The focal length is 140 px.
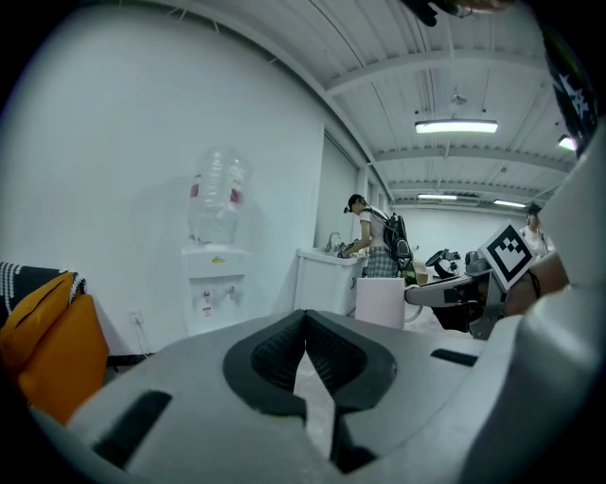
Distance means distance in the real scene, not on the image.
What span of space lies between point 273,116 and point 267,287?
5.129 ft

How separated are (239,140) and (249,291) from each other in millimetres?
1177

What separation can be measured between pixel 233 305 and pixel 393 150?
374.6cm

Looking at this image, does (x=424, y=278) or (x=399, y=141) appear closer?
(x=399, y=141)

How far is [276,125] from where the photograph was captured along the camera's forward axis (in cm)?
108.5

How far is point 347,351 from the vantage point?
0.063 meters

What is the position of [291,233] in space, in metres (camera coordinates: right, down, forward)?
(-0.114, -0.082, 1.362)

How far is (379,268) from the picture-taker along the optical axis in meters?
1.209

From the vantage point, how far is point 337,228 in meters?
2.318

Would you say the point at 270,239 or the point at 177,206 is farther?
the point at 270,239

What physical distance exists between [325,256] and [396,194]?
15.688ft

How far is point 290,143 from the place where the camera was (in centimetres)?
123.5

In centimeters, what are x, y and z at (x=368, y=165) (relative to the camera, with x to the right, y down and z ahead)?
(155.1, -179.3, 297.4)

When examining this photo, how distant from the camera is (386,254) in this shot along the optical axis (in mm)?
1198

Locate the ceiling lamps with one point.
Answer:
[455, 126]

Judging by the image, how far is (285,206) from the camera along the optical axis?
4.193 feet

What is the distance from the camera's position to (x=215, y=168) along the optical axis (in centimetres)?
55.1
